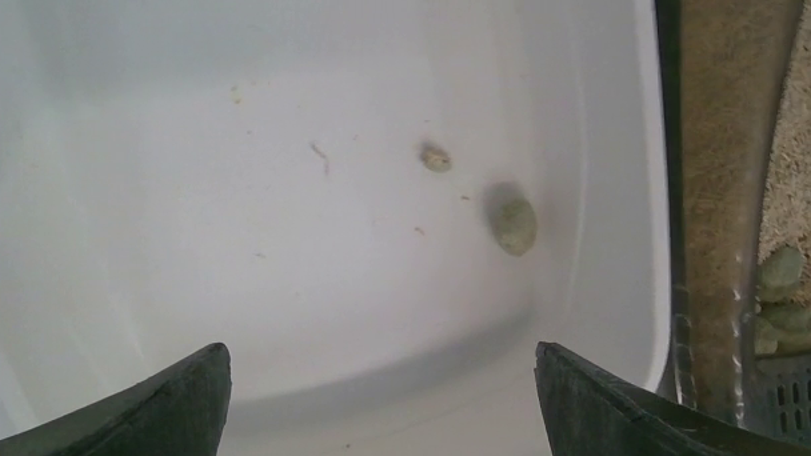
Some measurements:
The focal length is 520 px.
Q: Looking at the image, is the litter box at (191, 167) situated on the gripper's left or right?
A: Easy: left.
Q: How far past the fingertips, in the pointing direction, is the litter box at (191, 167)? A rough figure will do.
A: It's 5in.
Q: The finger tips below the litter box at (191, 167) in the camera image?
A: Yes.
